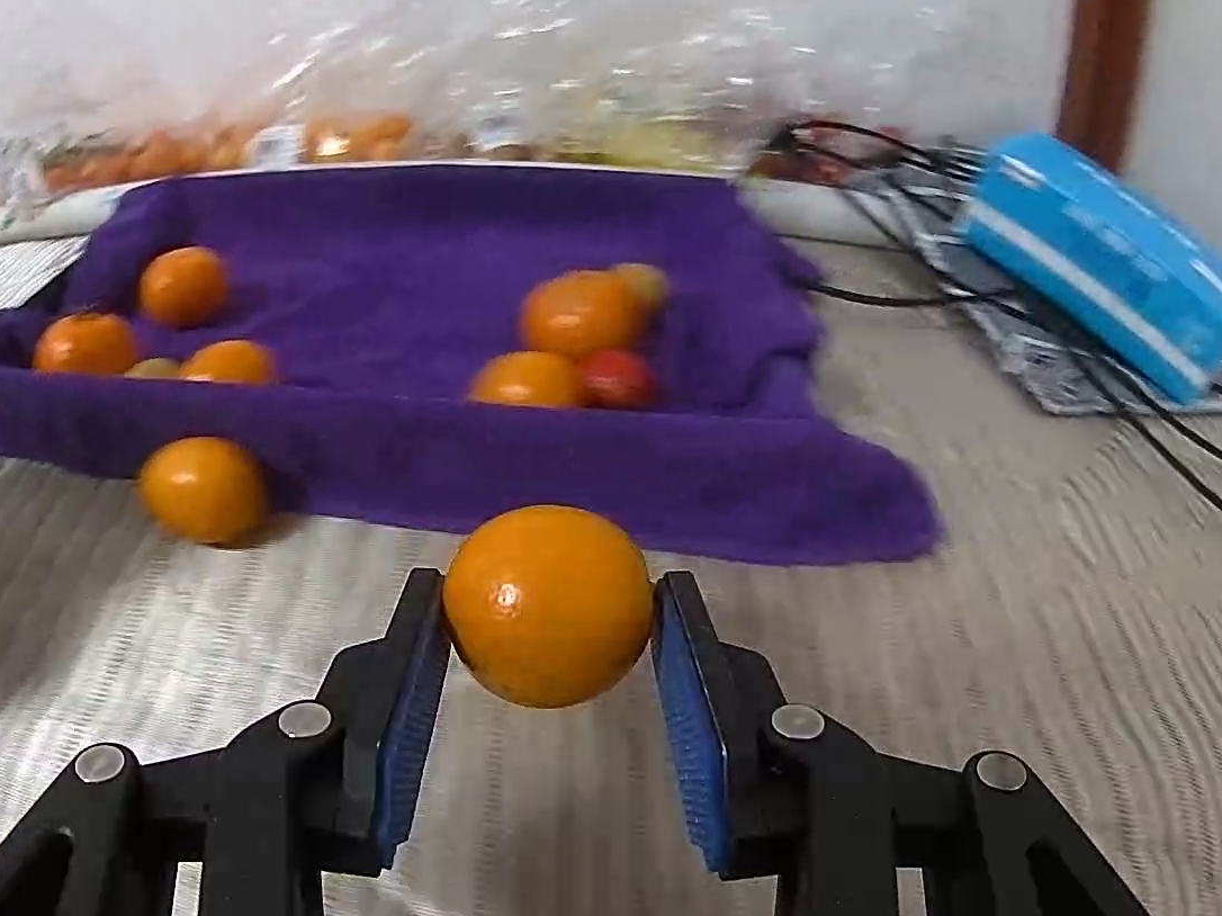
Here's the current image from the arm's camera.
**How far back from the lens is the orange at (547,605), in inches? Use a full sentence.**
The estimated depth of the orange at (547,605) from the camera is 4 inches.

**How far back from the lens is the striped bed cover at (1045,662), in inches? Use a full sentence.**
The estimated depth of the striped bed cover at (1045,662) from the camera is 6 inches.

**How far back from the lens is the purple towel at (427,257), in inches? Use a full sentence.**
The estimated depth of the purple towel at (427,257) from the camera is 13 inches.

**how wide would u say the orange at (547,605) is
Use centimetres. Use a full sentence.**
To fit around the orange at (547,605), the fingers should spread 3 centimetres.

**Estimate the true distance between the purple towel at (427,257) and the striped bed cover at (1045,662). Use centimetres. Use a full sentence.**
A string stretched from the purple towel at (427,257) to the striped bed cover at (1045,662) would measure 31 centimetres.

